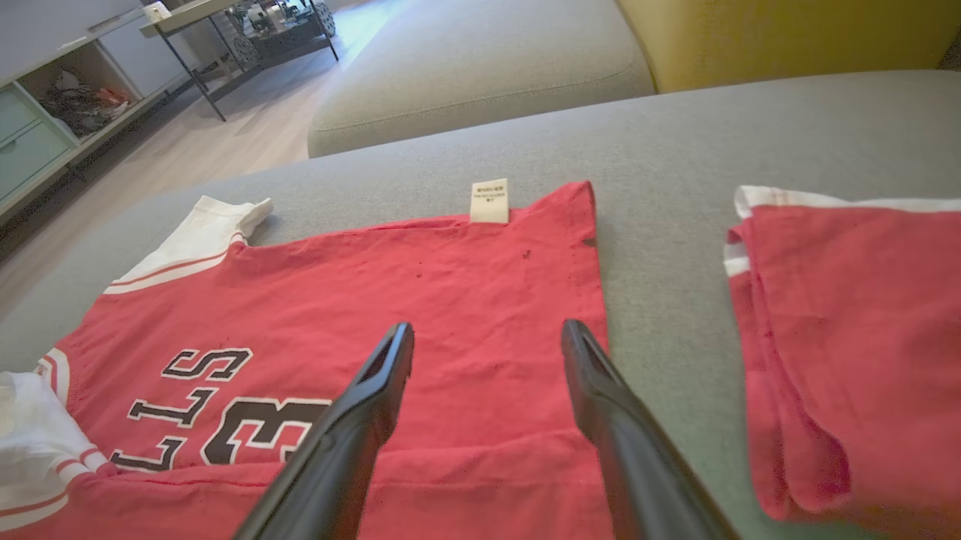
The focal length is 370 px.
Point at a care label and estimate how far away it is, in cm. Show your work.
Pixel: (489, 192)
Opposite edges: (471, 201), (507, 201)
Apparent size = 507 − 471 = 36 px
Real size ≈ 2.6 cm
Distance = focal length × real size / apparent size = 370 × 2.6 / 36 = 26.7 cm
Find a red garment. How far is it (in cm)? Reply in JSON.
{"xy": [845, 267], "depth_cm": 14.9}
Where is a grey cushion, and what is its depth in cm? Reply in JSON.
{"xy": [468, 62], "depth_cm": 55.1}
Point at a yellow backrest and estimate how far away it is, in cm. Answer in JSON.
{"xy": [715, 42], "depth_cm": 41.5}
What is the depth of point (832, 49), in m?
0.39
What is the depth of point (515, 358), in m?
0.19
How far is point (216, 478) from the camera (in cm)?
18.2
